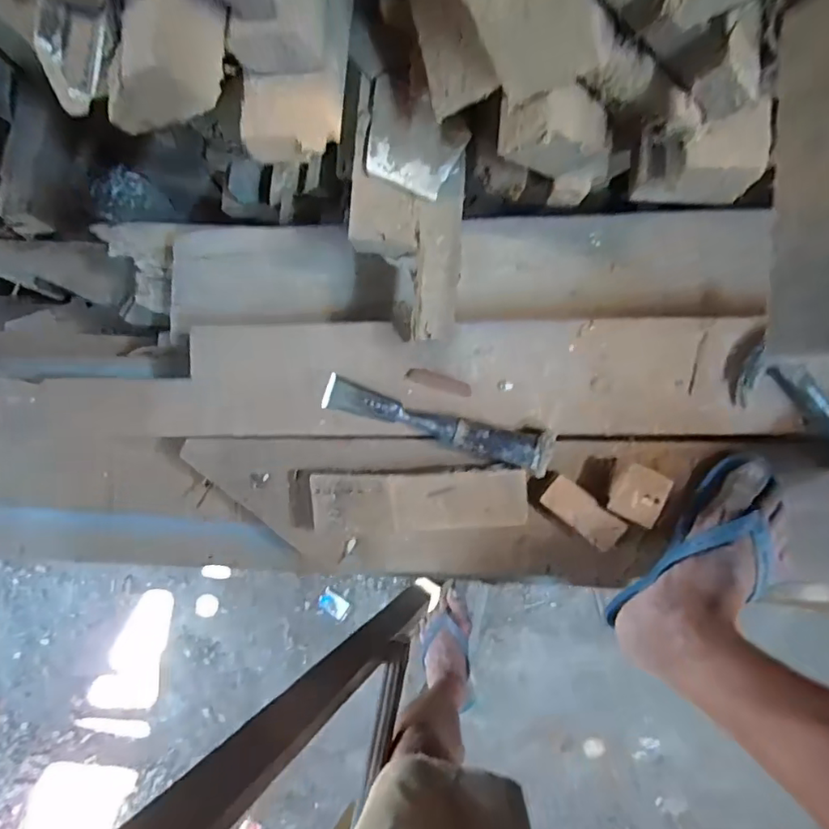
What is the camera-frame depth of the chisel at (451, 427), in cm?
56.8
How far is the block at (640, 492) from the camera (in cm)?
57.0
